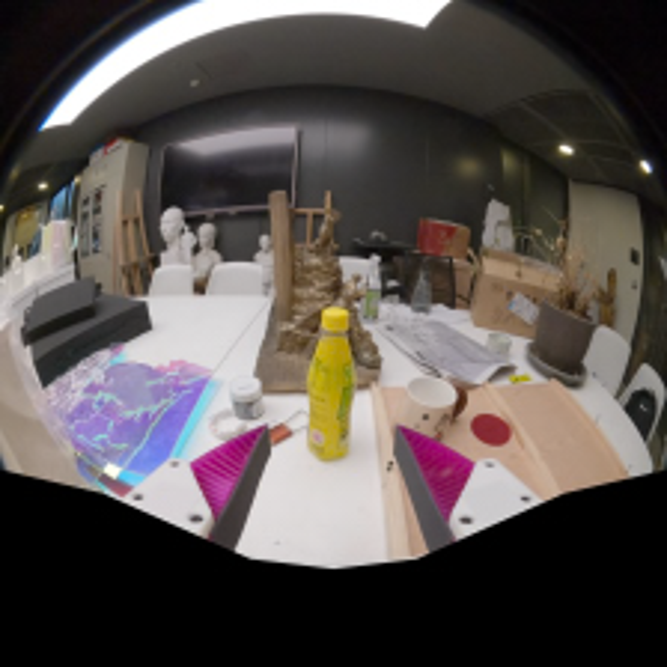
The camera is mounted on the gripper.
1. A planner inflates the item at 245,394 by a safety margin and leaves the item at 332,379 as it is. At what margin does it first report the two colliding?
about 118 millimetres
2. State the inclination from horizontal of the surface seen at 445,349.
about 5°
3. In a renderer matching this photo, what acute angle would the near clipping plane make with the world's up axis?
about 24°
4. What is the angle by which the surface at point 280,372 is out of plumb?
about 89°
